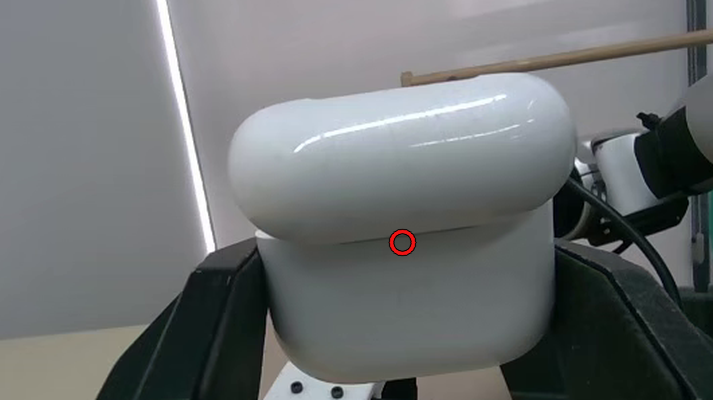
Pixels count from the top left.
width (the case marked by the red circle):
4.8cm.
